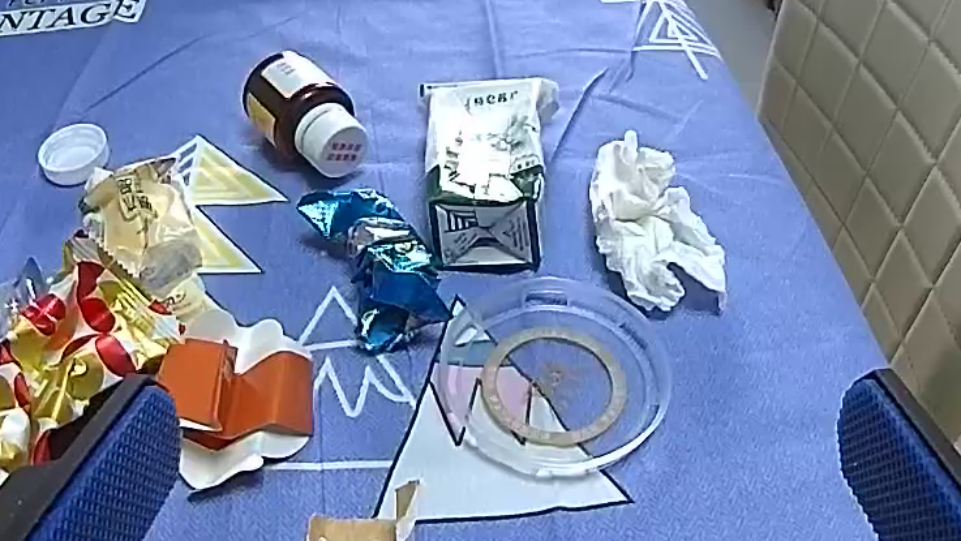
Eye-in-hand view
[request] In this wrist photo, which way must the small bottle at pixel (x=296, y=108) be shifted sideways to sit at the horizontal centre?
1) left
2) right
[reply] 2
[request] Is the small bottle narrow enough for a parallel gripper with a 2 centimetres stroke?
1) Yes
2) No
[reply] 2
